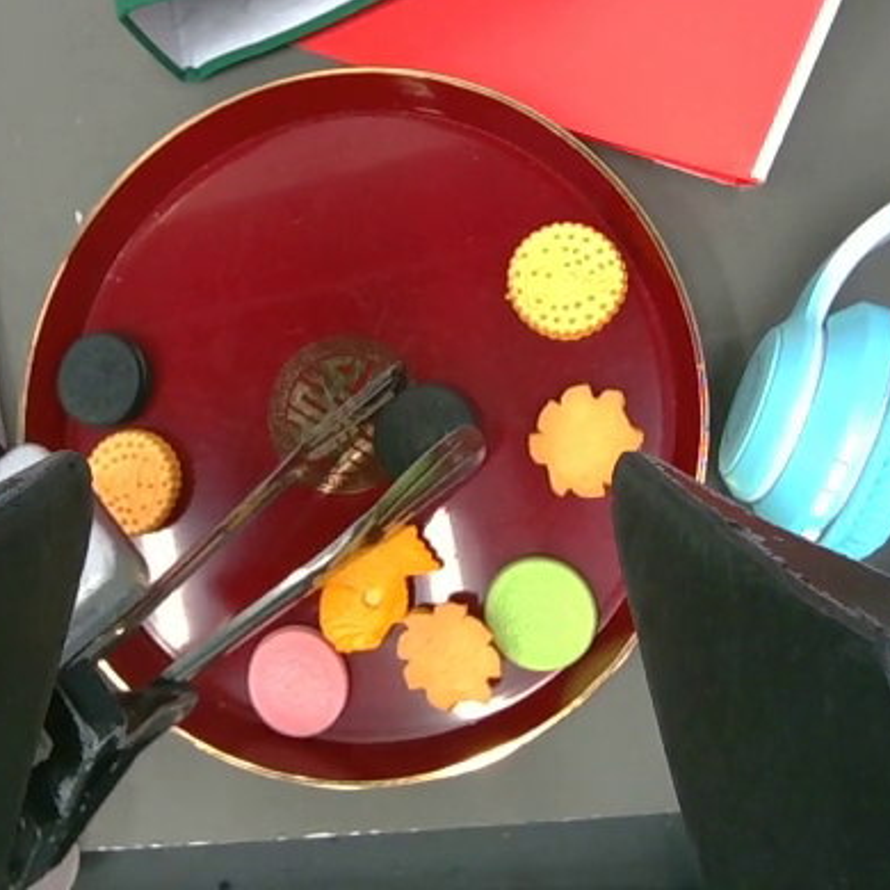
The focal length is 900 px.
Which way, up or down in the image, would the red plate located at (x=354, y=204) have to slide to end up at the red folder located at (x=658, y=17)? up
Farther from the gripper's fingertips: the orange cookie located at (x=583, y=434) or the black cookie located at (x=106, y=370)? black cookie
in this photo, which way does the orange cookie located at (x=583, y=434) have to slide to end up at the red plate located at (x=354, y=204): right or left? left
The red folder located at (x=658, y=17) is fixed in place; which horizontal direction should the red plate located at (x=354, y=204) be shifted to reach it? right
